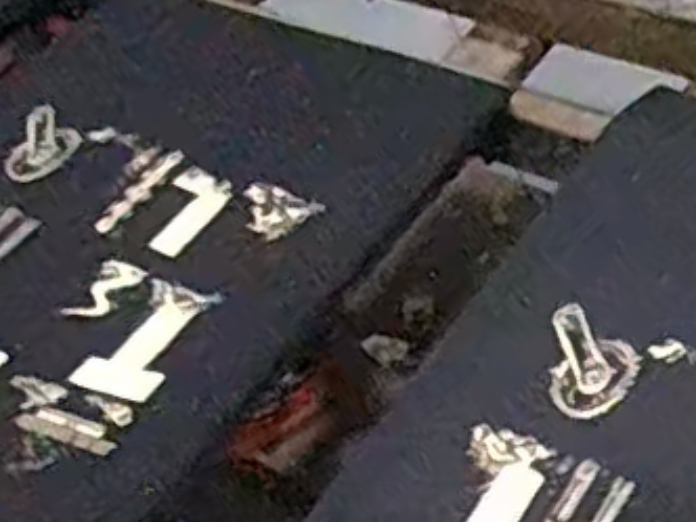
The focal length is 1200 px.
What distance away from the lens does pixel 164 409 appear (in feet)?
2.566

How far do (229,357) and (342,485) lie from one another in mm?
121

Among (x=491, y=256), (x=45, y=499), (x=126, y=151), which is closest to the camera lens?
(x=45, y=499)

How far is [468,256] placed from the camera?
850 millimetres

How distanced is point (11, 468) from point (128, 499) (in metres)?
0.076

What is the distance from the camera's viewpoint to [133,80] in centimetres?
118.6

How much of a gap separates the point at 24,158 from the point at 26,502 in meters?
0.320

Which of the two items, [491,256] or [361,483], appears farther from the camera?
[491,256]

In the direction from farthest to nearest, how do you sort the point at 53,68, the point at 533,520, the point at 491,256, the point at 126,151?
the point at 53,68 → the point at 126,151 → the point at 491,256 → the point at 533,520

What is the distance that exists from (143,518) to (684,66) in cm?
53.8

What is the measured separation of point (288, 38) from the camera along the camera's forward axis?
107.8 centimetres

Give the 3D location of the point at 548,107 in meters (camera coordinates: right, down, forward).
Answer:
(0.165, -0.125, 0.987)

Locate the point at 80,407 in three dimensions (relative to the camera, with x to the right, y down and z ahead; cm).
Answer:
(-17.4, 9.6, 78.7)

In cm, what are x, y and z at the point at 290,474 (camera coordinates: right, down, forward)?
(-3.6, 13.4, 74.9)

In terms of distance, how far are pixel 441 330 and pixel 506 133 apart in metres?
0.255

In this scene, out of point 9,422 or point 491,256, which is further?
point 491,256

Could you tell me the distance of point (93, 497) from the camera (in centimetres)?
75.7

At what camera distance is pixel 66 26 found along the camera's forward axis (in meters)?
1.232

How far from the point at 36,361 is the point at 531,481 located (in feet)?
1.123

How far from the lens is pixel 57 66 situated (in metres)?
1.222

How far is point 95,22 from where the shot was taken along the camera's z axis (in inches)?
46.69

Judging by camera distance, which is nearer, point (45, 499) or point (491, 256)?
point (45, 499)

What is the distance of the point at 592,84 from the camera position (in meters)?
0.984
